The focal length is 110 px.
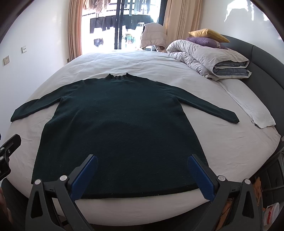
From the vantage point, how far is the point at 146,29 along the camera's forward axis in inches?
62.33

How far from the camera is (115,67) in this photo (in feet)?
2.02

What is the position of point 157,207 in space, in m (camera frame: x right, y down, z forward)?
(0.029, 0.153, 0.152)

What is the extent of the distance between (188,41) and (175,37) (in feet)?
4.17

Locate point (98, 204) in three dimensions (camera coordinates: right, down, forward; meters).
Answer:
(-0.075, 0.139, 0.136)

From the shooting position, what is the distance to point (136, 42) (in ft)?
8.47

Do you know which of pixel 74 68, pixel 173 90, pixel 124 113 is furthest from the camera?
pixel 74 68

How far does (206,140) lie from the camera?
0.936 ft

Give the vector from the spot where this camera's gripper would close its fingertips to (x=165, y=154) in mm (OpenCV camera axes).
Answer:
(52, 35, 101)

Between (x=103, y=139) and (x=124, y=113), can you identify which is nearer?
(x=103, y=139)

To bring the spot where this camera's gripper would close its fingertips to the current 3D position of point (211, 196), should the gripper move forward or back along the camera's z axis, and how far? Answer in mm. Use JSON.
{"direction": "back", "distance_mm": 77}

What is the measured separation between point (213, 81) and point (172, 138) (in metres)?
0.92

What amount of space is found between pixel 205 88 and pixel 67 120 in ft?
2.48

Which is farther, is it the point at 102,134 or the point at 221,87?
the point at 221,87

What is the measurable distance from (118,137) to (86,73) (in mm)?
492

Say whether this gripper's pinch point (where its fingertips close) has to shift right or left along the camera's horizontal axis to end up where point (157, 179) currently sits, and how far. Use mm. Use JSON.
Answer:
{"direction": "right", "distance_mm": 29}

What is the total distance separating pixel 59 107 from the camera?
0.29 m

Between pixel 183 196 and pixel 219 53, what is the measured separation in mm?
1124

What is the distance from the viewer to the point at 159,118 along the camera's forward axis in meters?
0.31

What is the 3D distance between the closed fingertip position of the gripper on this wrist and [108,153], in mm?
113

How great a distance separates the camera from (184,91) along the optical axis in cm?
49.2

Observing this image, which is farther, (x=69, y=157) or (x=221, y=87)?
(x=221, y=87)

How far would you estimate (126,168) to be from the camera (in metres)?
0.20

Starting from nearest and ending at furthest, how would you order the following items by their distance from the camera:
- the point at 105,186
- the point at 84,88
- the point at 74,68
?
the point at 105,186 → the point at 84,88 → the point at 74,68

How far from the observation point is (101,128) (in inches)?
10.03

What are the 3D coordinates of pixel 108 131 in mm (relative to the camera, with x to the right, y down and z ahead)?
(-82, 21, 252)

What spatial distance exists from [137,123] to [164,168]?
0.14 m
